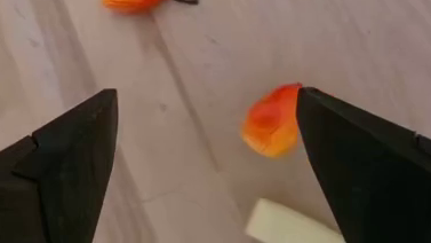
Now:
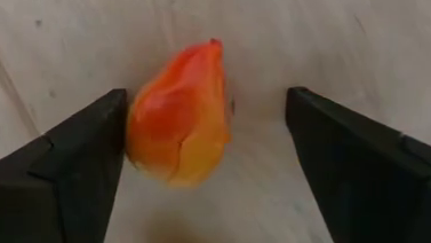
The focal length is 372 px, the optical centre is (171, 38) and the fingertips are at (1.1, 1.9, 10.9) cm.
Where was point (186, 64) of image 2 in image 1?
[282, 92]
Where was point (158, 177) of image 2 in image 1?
[258, 147]
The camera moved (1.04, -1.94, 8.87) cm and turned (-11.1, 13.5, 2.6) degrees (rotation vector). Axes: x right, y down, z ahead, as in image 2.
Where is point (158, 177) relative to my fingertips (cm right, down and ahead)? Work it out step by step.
Match in image 1: (258, 147)
Lens distortion: small
Corrected for the turn = (258, 147) rotated by (11.1, -13.5, -2.6) degrees = (170, 68)
Parallax in y = 68 - 177 = -109 px
Pixels from centre = 68 - 38 = 30 px
Depth = (focal length · move down - pixels from centre · move ahead) / parallax = (372 · (-1.94) - 30 · 8.87) / (-109) = (-721.68 - 266.1) / (-109) = -987.78 / (-109) = 9.1 cm
Right of the camera = (x - centre x) · depth / focal length = (158 - 171) · 9.1 / 372 = -0.3 cm
Down from the camera = (y - centre y) · depth / focal length = (177 - 38) · 9.1 / 372 = 3.4 cm
From the fingertips = (right, down, depth) - fingertips = (-0.3, 3.4, 9.1) - (1.1, 1.9, 10.9) = (-1.4, 1.5, -1.8) cm
Between the fingers? yes
